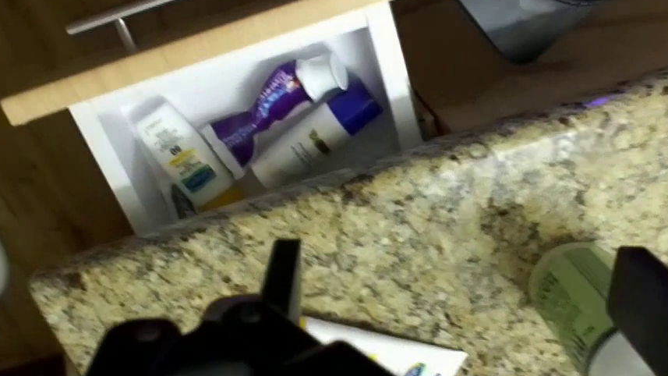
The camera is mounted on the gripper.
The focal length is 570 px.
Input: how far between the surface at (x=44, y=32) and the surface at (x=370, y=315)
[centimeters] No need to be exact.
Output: 102 cm
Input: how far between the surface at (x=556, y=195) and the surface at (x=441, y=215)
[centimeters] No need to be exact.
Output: 9 cm
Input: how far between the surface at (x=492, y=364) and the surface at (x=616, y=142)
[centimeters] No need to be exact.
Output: 21 cm
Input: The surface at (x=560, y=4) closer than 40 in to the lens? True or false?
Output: true
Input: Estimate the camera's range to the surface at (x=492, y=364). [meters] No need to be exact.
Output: 0.47 m
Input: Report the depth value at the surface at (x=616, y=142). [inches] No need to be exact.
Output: 16 in
